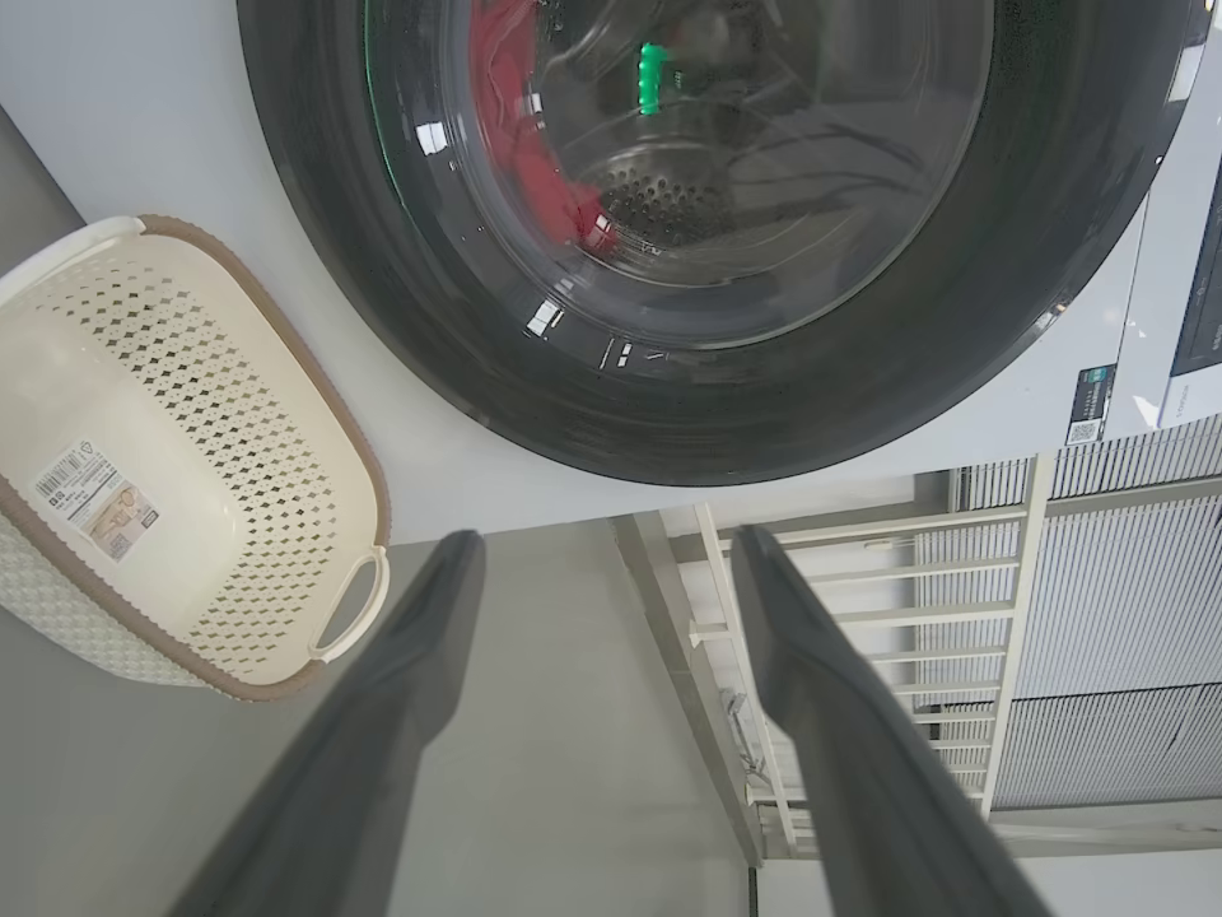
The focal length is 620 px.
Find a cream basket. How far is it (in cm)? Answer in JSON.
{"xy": [116, 450], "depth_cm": 46.0}
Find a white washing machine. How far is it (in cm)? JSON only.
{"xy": [676, 246], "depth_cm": 45.3}
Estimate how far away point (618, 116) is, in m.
0.42
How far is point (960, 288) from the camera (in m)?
0.36
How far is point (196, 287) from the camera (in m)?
0.43
